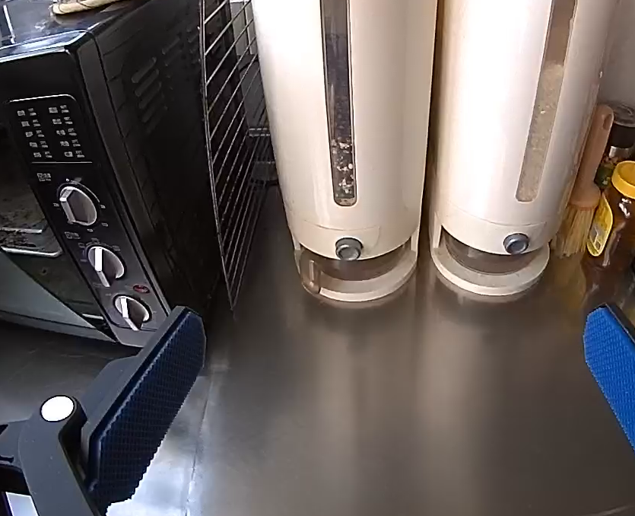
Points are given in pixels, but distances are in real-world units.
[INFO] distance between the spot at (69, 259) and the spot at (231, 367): 20 cm
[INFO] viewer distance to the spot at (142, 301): 43 cm
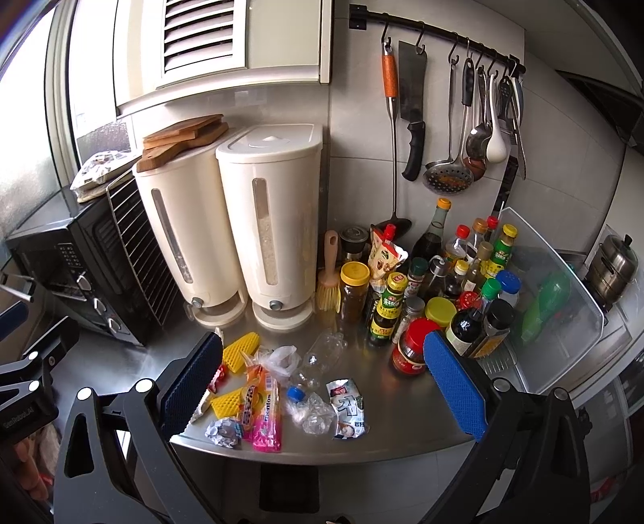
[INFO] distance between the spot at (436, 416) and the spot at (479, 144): 54 cm
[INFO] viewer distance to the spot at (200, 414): 37 cm
